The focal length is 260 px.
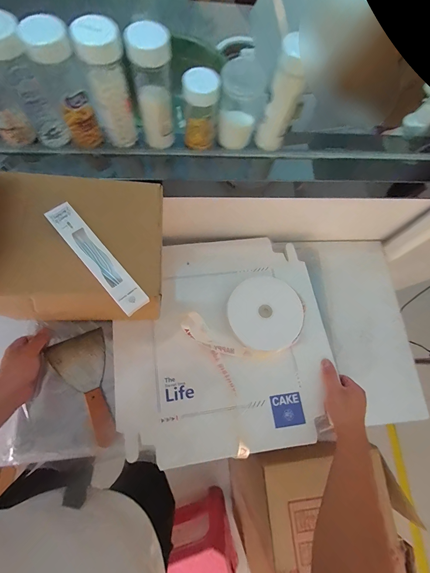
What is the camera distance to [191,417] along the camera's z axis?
0.44 metres

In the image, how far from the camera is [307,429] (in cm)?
43.9

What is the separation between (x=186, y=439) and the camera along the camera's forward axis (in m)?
0.43

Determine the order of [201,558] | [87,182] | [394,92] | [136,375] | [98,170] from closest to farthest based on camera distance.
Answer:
[87,182] → [98,170] → [136,375] → [394,92] → [201,558]

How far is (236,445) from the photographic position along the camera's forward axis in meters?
0.43

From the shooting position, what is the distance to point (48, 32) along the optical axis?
0.837 ft

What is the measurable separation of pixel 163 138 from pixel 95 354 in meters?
0.38

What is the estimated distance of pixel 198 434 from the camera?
0.43m

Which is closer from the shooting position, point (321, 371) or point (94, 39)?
point (94, 39)

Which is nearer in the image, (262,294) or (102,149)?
(102,149)

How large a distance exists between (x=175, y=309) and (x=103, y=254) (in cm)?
19.8

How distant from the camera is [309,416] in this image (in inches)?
17.57

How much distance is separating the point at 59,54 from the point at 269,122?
10.15 inches

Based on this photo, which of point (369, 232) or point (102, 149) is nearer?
point (102, 149)

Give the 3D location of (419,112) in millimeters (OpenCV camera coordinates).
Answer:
(355, -303, 443)

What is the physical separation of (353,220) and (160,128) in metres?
0.42

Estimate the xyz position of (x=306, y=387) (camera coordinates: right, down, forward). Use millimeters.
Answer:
(164, 181, 459)

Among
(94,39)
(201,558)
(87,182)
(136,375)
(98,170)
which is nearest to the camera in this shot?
(94,39)

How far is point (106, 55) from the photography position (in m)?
0.27

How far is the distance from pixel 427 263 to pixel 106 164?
986 mm

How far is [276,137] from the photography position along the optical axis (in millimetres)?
380

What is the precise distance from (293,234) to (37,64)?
485 mm

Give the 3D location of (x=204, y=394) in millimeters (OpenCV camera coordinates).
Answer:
(-19, 192, 453)
